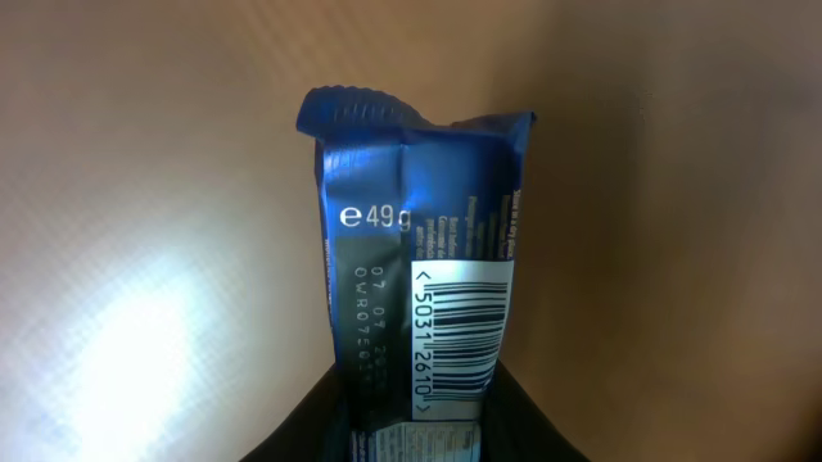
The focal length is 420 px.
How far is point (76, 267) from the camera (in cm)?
19.8
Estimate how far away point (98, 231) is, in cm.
19.9
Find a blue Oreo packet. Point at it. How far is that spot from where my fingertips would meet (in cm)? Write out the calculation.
Where the fingertips would meet: pixel (410, 379), depth ≈ 9.5 cm
Blue Oreo packet: pixel (420, 179), depth ≈ 6.9 cm
Ahead = object depth - fingertip depth = 6.9 - 9.5 = -2.6 cm
Right of the fingertips ≈ 0.2 cm
Down from the fingertips ≈ -4.2 cm
Total distance = √(ahead² + right² + down²) = √((-2.6)² + 0.2² + (-4.2)²) = 4.9 cm
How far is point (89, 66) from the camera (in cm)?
19.5
